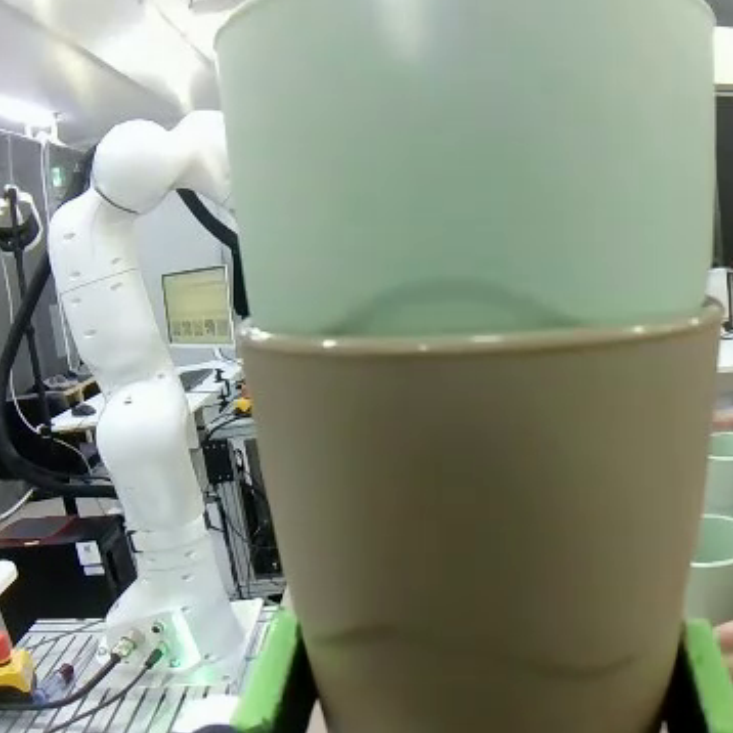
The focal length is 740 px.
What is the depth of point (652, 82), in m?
0.081
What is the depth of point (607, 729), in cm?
10.7
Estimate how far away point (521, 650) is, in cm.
9.8
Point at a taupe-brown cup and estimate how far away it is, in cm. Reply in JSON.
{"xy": [486, 500], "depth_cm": 9.0}
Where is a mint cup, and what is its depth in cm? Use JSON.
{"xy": [471, 127], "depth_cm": 7.7}
